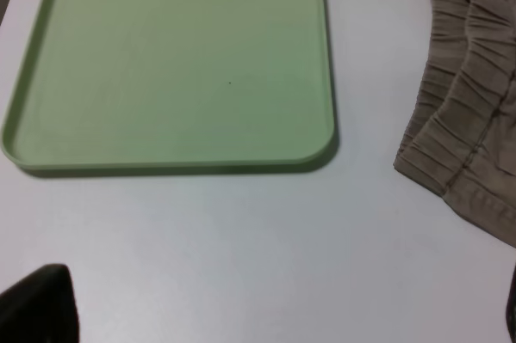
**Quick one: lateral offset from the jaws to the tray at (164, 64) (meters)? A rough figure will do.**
0.10 to the left

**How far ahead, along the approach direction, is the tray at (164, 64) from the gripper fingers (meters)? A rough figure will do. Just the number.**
0.36

